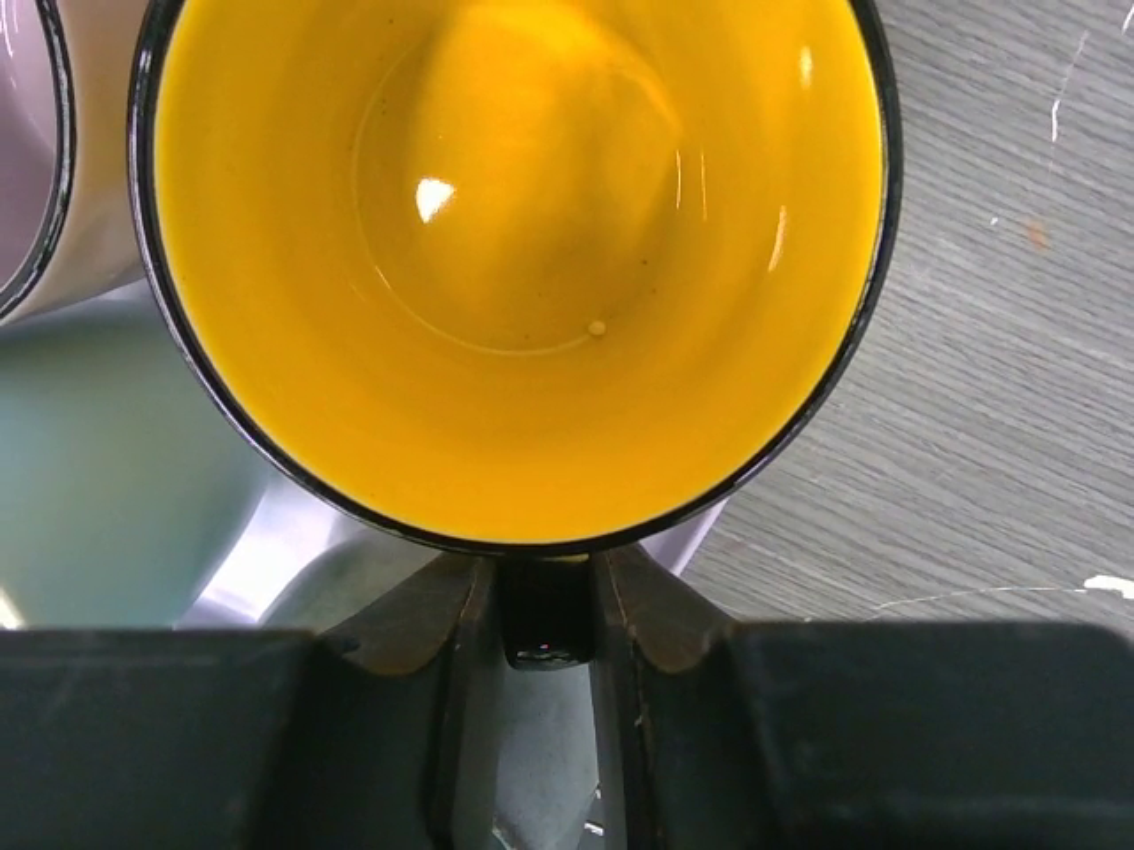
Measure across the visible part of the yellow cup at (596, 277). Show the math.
Real size ~ 8.7 cm
Edges: (151, 277), (881, 277)
Size in pixels = 881 - 151 = 730 px
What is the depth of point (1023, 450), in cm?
17.7
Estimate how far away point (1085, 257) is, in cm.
15.6
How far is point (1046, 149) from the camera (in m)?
0.149
